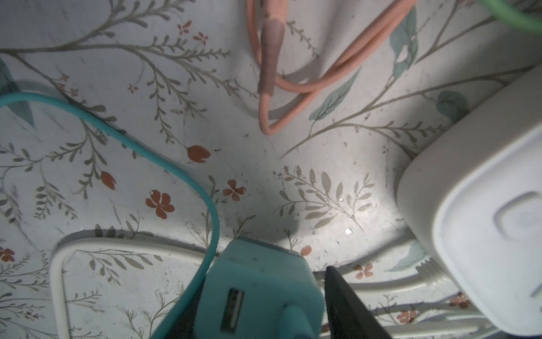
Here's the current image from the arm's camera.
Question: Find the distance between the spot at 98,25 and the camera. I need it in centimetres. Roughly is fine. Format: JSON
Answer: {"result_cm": 8}

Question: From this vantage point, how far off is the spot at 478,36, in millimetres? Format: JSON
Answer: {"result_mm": 77}

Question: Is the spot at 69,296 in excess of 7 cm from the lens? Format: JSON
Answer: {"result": true}

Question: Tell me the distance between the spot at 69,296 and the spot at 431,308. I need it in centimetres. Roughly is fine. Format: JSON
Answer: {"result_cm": 26}

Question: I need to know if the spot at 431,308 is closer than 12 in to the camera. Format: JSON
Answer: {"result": true}

